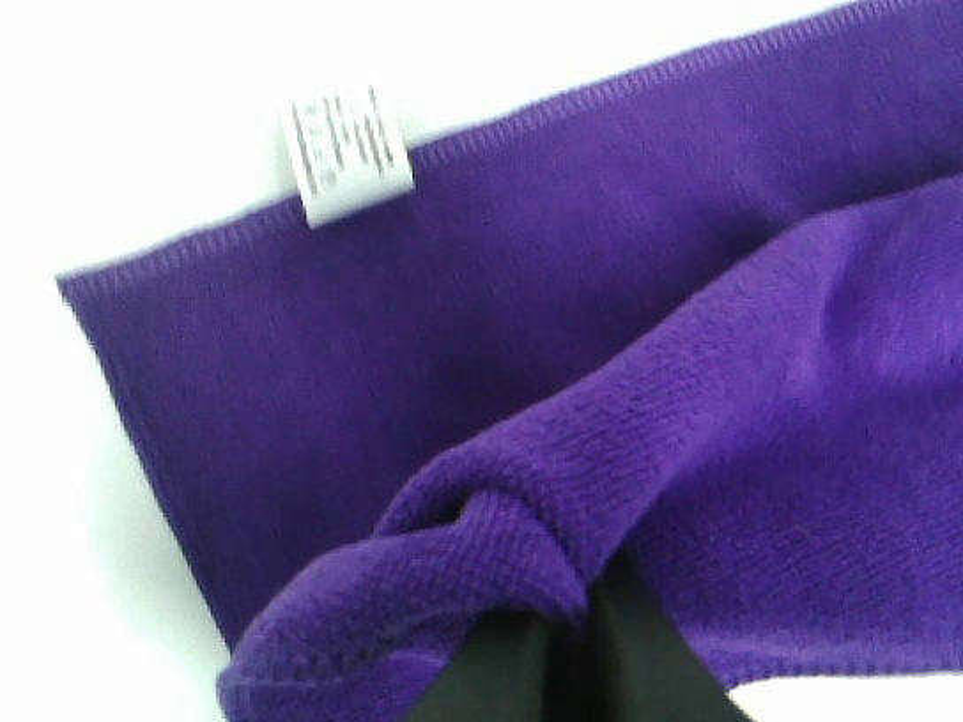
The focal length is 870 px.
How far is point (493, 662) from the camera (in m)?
0.087
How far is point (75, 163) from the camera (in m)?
0.194
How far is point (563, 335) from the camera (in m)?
0.207
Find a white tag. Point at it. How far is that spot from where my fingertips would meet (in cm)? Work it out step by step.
Where the fingertips would meet: pixel (562, 615), depth ~ 12.1 cm
White tag: pixel (349, 156), depth ~ 20.0 cm
Forward = object depth - fingertip depth = 20.0 - 12.1 = 7.9 cm
Right of the fingertips ~ -4.9 cm
Down from the fingertips ~ -8.4 cm
Total distance = sqrt(forward**2 + right**2 + down**2) = sqrt(7.9**2 + (-4.9)**2 + (-8.4)**2) = 12.5 cm
